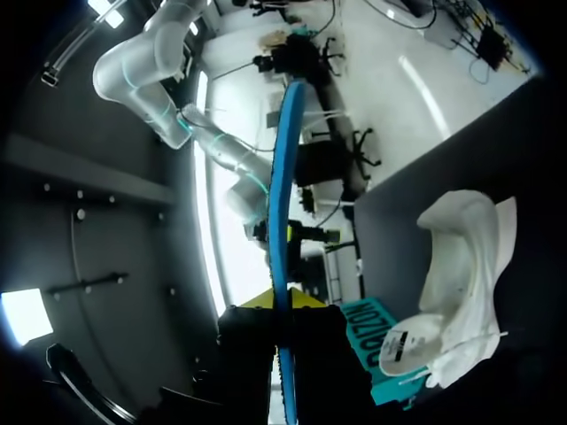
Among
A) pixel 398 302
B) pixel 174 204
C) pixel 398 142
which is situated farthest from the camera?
pixel 174 204

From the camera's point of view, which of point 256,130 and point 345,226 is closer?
point 345,226

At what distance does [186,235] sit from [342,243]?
104.68 inches

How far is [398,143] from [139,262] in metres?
3.48

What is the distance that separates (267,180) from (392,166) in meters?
1.55

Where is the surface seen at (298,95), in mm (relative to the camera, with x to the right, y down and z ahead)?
(7, -63, 81)

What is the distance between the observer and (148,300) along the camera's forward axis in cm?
204.8

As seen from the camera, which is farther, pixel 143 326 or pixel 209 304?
pixel 209 304

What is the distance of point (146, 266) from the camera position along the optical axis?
2.22 metres

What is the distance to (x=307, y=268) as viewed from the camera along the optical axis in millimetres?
2566

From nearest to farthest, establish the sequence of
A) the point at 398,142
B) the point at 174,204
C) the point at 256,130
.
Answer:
1. the point at 398,142
2. the point at 174,204
3. the point at 256,130

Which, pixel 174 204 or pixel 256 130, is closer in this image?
pixel 174 204

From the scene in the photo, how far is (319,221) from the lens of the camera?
2.97 meters

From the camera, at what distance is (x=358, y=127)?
2072 mm

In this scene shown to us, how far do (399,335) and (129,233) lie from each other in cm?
300.1

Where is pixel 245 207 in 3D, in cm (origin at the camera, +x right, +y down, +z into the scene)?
(-10.2, -2.7, 47.9)

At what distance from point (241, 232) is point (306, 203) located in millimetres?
1287

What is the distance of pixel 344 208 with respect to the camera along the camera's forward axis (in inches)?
108.34

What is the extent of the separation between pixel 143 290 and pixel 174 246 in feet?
3.44

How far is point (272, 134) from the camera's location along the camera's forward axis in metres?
3.16

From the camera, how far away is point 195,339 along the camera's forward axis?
268.8 cm

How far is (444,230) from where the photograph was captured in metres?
0.12

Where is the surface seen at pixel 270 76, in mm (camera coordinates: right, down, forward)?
(-314, -3040, 3173)
